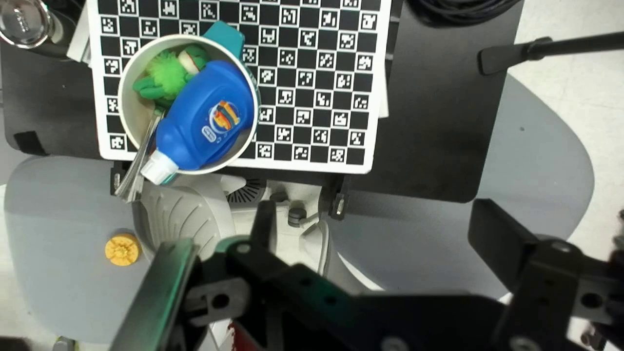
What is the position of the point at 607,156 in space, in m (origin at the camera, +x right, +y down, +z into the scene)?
(1.048, -0.068, 1.268)

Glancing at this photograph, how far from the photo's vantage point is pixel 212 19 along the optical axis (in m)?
0.390

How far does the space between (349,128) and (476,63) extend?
0.189 m

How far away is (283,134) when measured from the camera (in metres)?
0.421

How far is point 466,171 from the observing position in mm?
487

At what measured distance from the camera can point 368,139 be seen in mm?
425

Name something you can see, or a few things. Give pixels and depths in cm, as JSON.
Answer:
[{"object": "pot", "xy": [129, 109], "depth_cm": 36.7}]

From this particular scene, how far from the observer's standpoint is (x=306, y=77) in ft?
1.332

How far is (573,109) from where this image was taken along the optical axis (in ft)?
4.031

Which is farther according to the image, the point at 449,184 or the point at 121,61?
the point at 449,184

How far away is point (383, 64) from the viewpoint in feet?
1.340

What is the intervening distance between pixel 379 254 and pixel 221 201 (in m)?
0.374

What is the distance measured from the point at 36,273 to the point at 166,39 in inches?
31.59

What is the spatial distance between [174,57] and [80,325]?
0.820m

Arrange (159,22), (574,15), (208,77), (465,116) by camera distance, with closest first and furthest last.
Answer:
(208,77) → (159,22) → (465,116) → (574,15)

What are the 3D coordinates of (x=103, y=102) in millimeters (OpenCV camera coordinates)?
(-237, -84, 409)

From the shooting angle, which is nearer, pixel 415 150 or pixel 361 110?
pixel 361 110

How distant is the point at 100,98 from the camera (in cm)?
40.8
